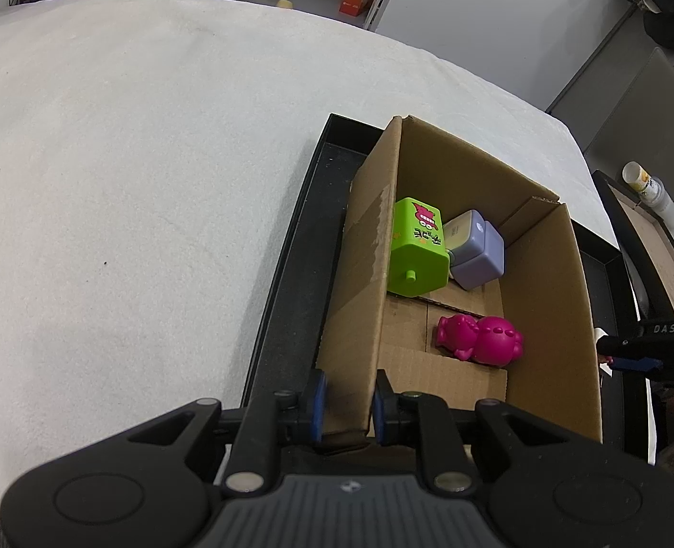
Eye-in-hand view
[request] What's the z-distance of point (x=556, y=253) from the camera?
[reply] Approximately 0.218 m.
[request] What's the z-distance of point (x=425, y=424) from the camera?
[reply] Approximately 0.079 m.
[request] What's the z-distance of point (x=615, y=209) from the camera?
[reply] Approximately 0.483 m.
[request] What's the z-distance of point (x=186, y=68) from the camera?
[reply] Approximately 0.332 m.
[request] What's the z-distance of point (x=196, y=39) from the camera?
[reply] Approximately 0.373 m.
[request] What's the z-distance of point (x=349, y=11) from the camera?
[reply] Approximately 1.577 m.
